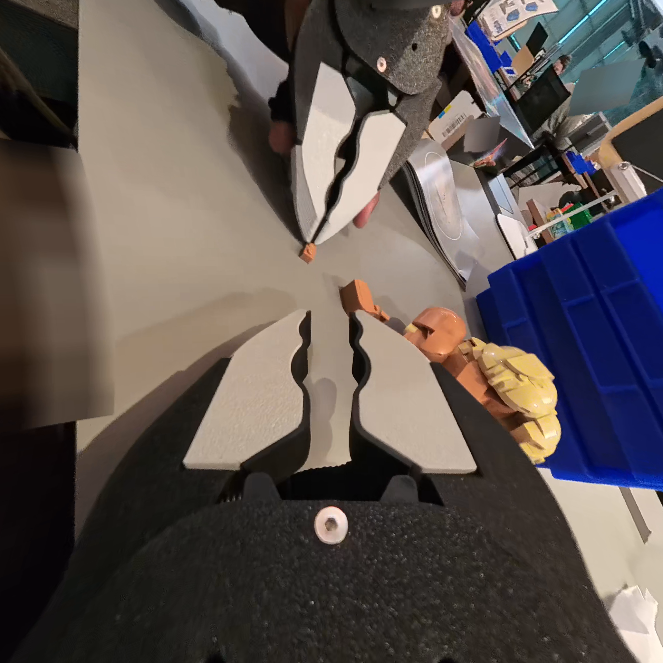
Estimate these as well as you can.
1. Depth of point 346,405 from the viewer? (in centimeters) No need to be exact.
About 17 centimeters
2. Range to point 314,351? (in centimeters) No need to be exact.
About 17 centimeters
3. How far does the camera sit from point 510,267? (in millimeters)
About 289 millimeters
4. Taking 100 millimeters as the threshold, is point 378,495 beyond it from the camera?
Yes
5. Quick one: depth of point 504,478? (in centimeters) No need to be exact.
About 6 centimeters
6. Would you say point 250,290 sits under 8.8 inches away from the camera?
Yes
